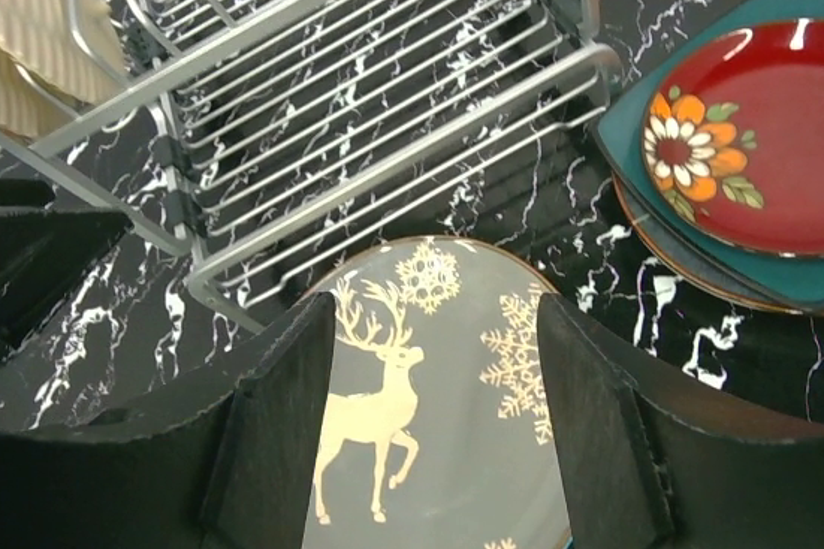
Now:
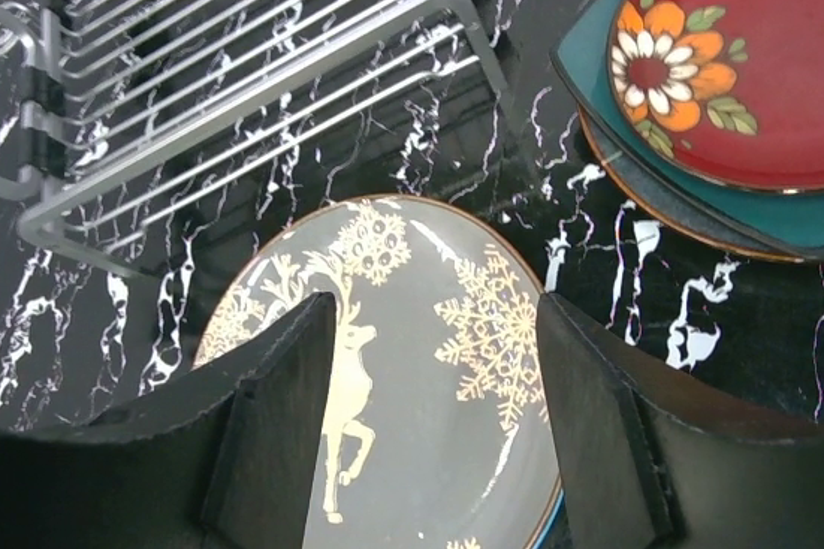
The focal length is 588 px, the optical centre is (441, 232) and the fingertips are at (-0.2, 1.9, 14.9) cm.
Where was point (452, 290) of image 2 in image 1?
[496, 322]
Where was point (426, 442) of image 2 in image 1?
[468, 453]
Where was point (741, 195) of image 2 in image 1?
[748, 255]
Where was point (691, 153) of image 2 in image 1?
[709, 219]
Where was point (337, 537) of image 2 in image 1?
[382, 535]
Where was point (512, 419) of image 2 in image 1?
[548, 435]
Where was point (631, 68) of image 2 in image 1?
[660, 146]
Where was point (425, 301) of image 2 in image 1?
[472, 330]
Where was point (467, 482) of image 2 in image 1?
[505, 489]
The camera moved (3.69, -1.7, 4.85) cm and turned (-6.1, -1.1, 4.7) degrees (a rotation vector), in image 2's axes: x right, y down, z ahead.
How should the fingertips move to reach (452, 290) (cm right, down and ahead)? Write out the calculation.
Same point in image 1: (496, 322)
Lens distortion: small
Without the rotation = (496, 322) rotated by (6.1, 1.1, -4.7) degrees = (511, 254)
Shift in x = 511 - 452 = 59 px
Pixels from centre = 511 - 441 = 70 px
Depth = (focal length × move right - pixels from centre × move ahead) / shift = (588 × 3.69 - 70 × 4.85) / 59 = (2169.72 - 339.5) / 59 = 1830.22 / 59 = 31.0 cm
Right of the camera = (x - centre x) × depth / focal length = (452 - 441) × 31.0 / 588 = 0.6 cm
Down from the camera = (y - centre y) × depth / focal length = (290 - 232) × 31.0 / 588 = 3.1 cm
Offset = (right, down, depth) - fingertips = (0.6, 3.1, 31.0) - (-0.2, 1.9, 14.9) = (0.8, 1.2, 16.1) cm
Is that point where the fingertips would close? no
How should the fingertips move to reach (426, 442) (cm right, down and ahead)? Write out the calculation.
Same point in image 1: (468, 453)
Lens distortion: small
Without the rotation = (468, 453) rotated by (6.1, 1.1, -4.7) degrees = (493, 381)
Shift in x = 493 - 426 = 67 px
Pixels from centre = 493 - 441 = 52 px
Depth = (focal length × move right - pixels from centre × move ahead) / shift = (588 × 3.69 - 52 × 4.85) / 67 = (2169.72 - 252.2) / 67 = 1917.52 / 67 = 28.6 cm
Right of the camera = (x - centre x) × depth / focal length = (426 - 441) × 28.6 / 588 = -0.7 cm
Down from the camera = (y - centre y) × depth / focal length = (442 - 232) × 28.6 / 588 = 10.2 cm
Offset = (right, down, depth) - fingertips = (-0.7, 10.2, 28.6) - (-0.2, 1.9, 14.9) = (-0.5, 8.3, 13.7) cm
Is that point where the fingertips would close? no
